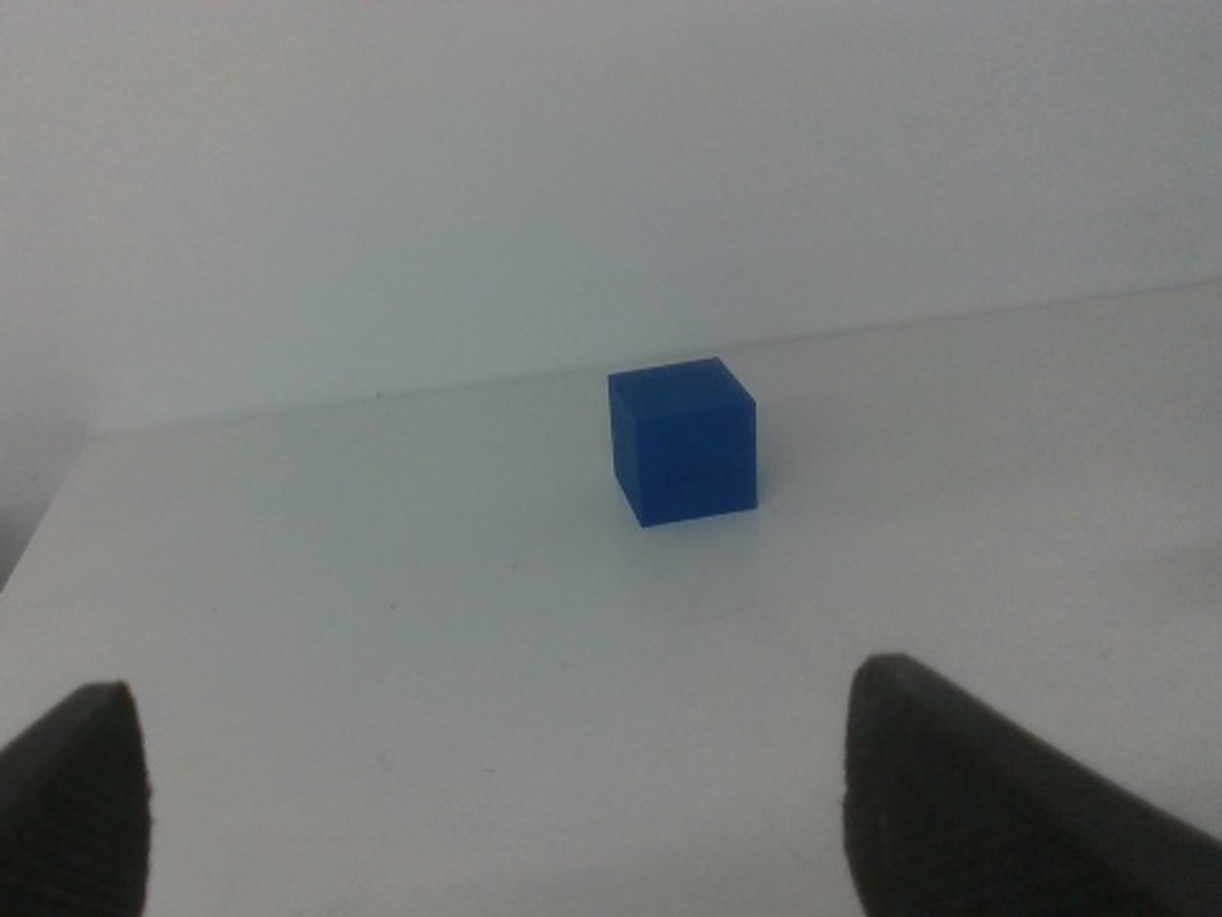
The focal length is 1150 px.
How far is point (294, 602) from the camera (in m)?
0.484
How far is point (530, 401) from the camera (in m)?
0.631
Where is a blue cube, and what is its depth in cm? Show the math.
Position in the image: (681, 406)
Edges: (673, 364), (697, 515)
Size in the image = sqrt((697 - 673)**2 + (515 - 364)**2) = 153 px
Actual size ~ 6.7 cm
Distance from the camera = focal length * actual size / size in the image = 1150 * 6.7 / 153 = 50.4 cm
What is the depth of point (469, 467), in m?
0.569
